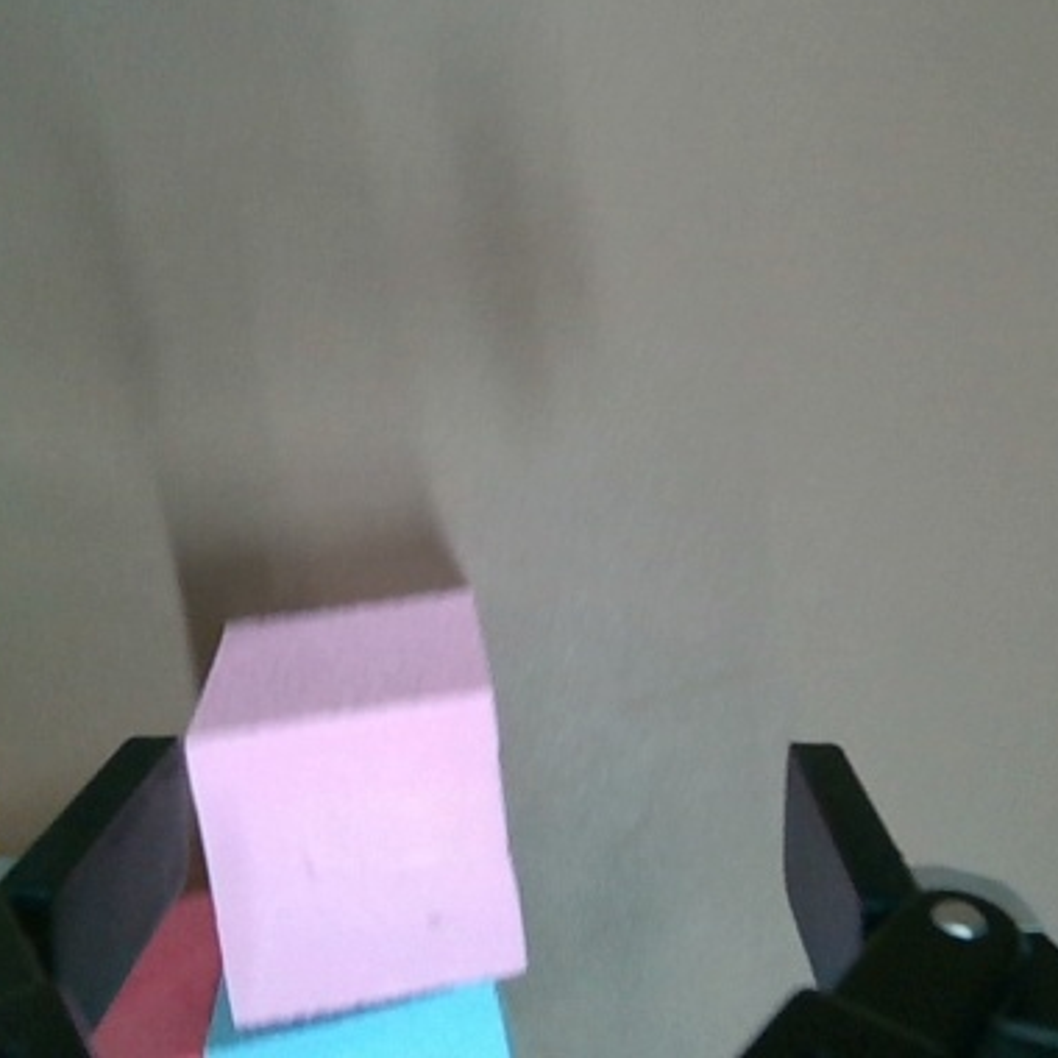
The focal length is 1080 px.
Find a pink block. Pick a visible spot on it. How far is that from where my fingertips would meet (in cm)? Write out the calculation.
Where the fingertips would meet: at (484, 809), depth: about 16.4 cm
Pink block: at (341, 750), depth: about 19.1 cm
Forward = object depth - fingertip depth = 19.1 - 16.4 = 2.7 cm
Right of the fingertips: about -2.7 cm
Down from the fingertips: about -0.1 cm
Distance = sqrt(forward^2 + right^2 + down^2) = sqrt(2.7^2 + (-2.7)^2 + (-0.1)^2) = 3.8 cm
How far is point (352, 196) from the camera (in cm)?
24.8
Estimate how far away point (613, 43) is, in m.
0.252
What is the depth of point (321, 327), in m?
0.252
